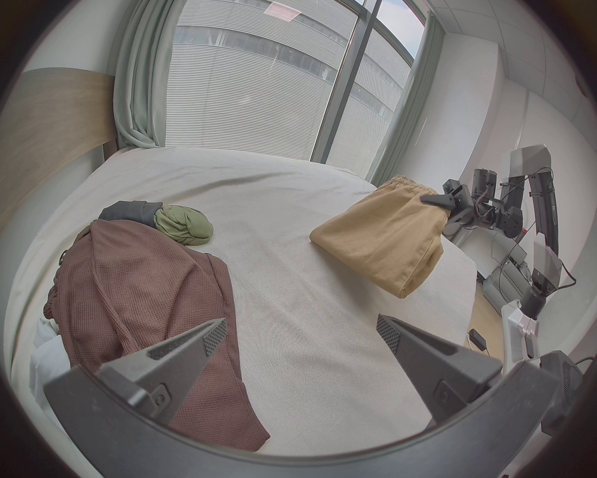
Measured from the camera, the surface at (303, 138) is 1302 millimeters away.
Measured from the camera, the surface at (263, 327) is 213 millimeters away.
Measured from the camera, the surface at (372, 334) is 243 millimeters away.
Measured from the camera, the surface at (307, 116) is 1182 millimeters away.
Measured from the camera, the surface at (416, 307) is 315 millimeters away.
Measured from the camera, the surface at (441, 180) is 1393 millimeters away.
